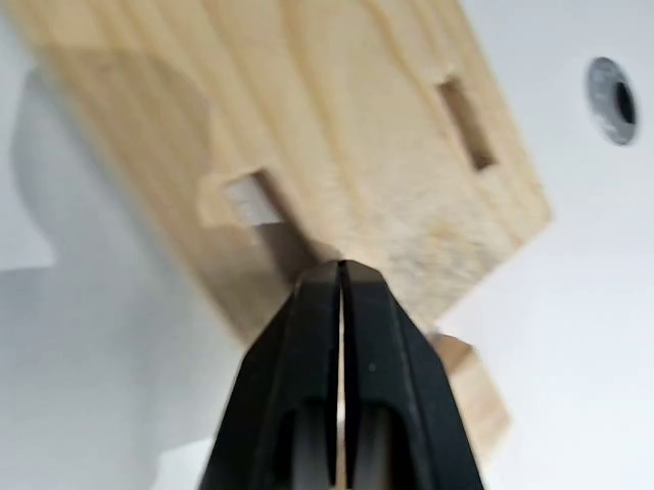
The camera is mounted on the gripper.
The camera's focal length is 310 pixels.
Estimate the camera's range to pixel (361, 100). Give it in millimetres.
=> 107
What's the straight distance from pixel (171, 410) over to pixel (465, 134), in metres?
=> 0.143
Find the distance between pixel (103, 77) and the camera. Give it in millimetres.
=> 76
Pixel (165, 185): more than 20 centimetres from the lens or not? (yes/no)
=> No
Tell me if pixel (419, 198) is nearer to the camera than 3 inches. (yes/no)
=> No
